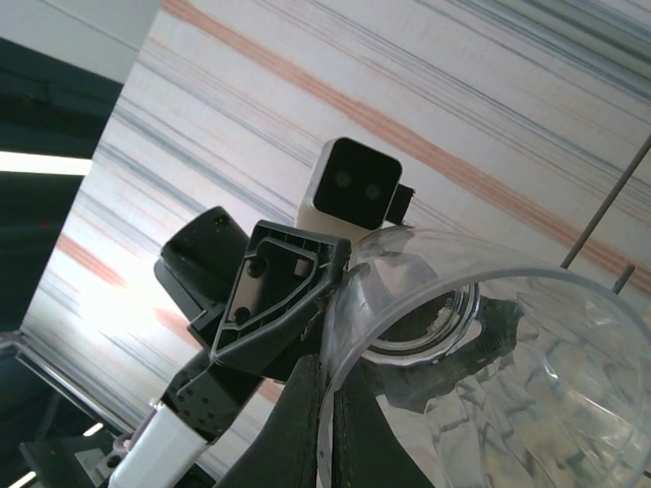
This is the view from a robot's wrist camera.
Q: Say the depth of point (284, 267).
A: 176 mm.
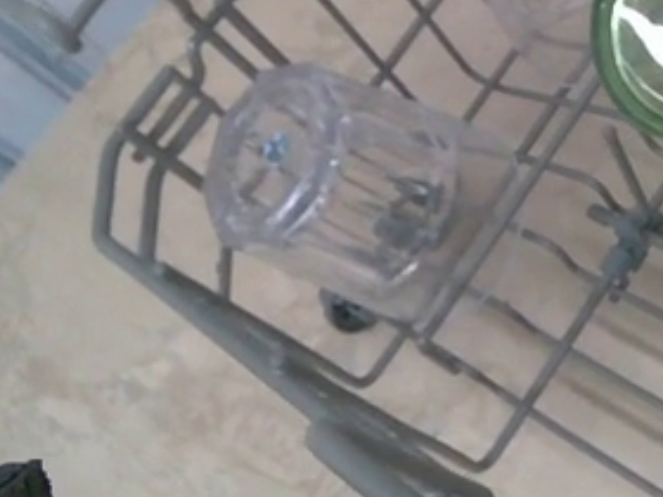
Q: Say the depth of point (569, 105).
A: 368 mm.
